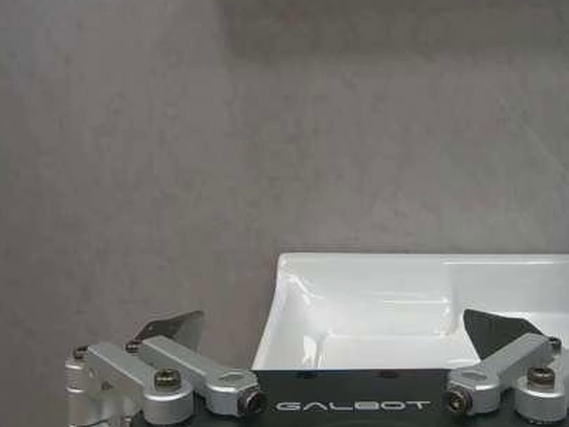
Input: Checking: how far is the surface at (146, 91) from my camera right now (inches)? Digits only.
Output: 26.2
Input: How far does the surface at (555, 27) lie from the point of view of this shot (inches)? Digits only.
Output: 23.2
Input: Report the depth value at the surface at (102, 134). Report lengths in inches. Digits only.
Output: 27.2
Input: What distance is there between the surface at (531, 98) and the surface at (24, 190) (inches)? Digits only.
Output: 24.9
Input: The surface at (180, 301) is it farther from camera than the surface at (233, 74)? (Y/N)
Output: Y
